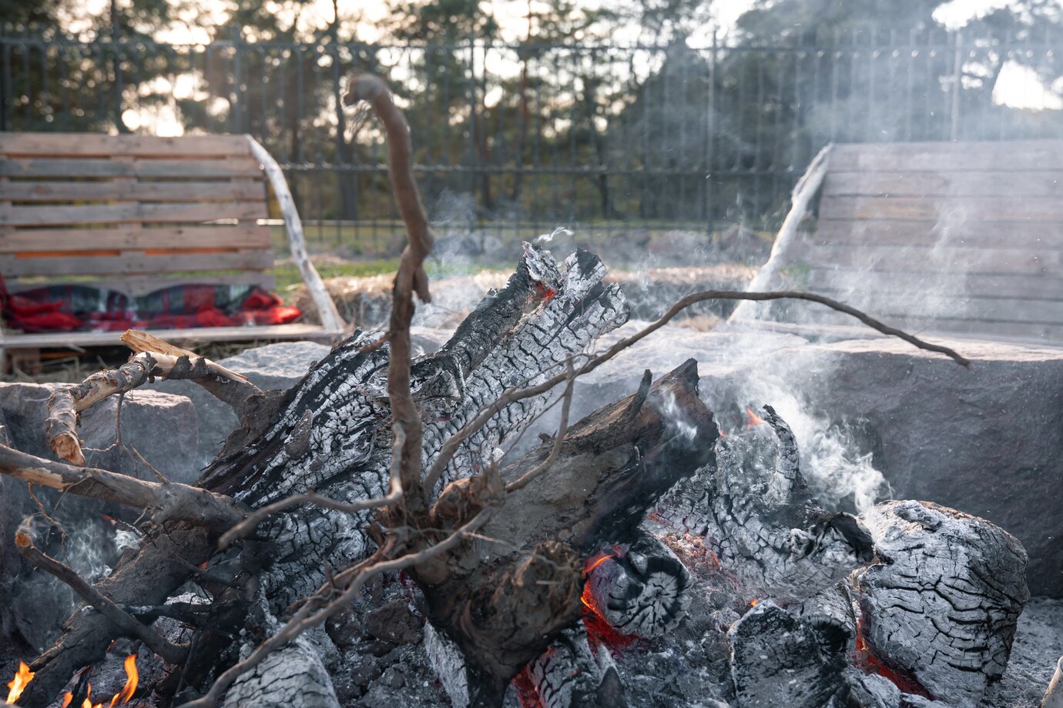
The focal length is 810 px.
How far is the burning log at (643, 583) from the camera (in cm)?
193.9
